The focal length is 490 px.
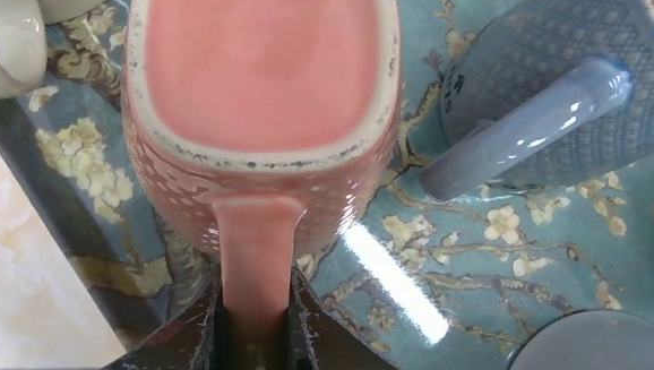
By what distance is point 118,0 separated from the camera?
0.194m

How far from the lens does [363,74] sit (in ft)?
0.349

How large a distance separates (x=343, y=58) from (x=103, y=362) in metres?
0.143

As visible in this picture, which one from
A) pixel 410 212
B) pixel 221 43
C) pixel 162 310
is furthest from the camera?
pixel 410 212

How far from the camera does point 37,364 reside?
16.8cm

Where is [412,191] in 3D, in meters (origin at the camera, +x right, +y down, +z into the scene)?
(0.033, 0.003, 0.198)

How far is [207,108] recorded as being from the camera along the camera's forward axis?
0.100m

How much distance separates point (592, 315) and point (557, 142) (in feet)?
0.278

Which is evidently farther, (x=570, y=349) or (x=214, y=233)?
(x=570, y=349)

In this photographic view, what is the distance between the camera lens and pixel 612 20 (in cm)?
13.0

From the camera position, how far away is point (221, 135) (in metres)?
0.099

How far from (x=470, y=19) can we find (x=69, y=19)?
0.543 feet

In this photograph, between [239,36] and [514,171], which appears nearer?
[239,36]

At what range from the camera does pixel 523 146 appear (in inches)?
5.55

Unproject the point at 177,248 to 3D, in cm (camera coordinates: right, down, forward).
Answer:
(-5.7, 2.4, 18.0)

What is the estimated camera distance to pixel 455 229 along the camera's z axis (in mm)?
199

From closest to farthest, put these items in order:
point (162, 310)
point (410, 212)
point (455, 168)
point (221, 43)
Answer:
1. point (221, 43)
2. point (455, 168)
3. point (162, 310)
4. point (410, 212)

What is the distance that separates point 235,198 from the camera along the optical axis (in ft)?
0.337

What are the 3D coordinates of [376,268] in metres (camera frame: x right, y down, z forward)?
(0.018, 0.032, 0.191)

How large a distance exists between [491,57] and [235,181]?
110 millimetres

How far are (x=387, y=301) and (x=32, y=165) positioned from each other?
14.6cm

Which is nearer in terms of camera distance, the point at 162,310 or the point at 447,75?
the point at 162,310

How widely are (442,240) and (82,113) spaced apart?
0.492 ft
